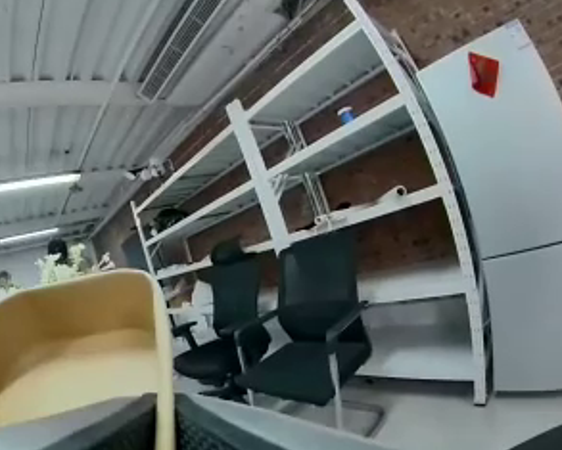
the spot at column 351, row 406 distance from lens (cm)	153
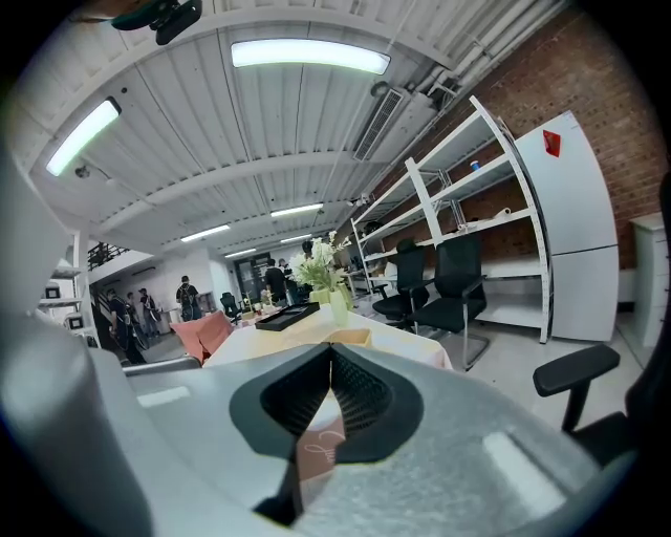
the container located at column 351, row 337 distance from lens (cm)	37
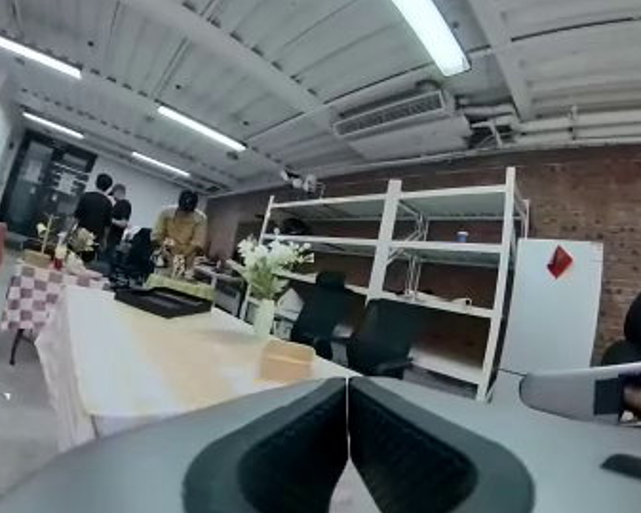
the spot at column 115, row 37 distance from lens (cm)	223
